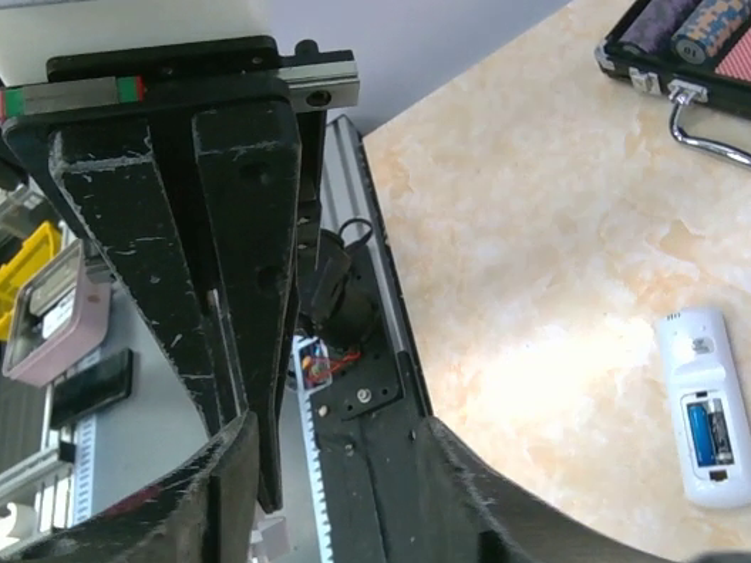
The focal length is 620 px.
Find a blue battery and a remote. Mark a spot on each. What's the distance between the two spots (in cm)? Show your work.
Blue battery: pixel (697, 418), depth ≈ 42.1 cm
Remote: pixel (718, 468), depth ≈ 40.3 cm
Gap across the image ≈ 3.1 cm
Depth gap = 42.1 − 40.3 = 1.8 cm
Total distance = √(gap across the image² + depth gap²) = √(3.1² + 1.8²) = 3.6 cm
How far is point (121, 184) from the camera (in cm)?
13.0
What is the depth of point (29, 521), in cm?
82.7
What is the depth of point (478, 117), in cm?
66.4
